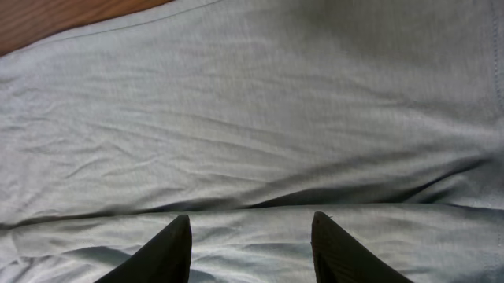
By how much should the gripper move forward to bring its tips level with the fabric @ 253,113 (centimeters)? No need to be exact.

12 cm

